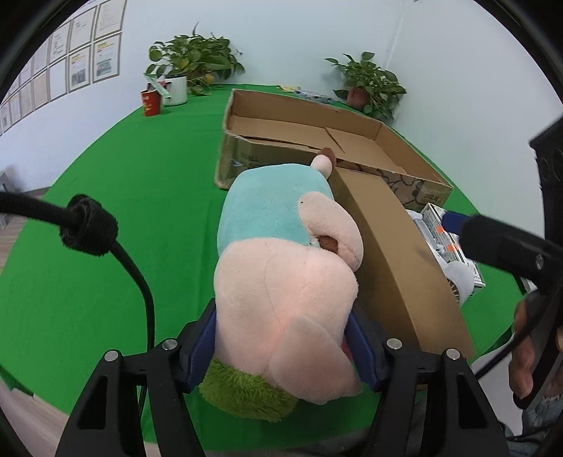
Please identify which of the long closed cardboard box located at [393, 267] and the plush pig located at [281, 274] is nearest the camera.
That's the plush pig.
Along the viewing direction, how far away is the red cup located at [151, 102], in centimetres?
About 49.7 centimetres.
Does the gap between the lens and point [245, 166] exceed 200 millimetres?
yep
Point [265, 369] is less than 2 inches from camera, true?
nope
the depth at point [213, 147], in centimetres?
Its depth is about 40.0 centimetres.
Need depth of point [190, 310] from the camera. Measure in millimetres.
That's 184 millimetres.
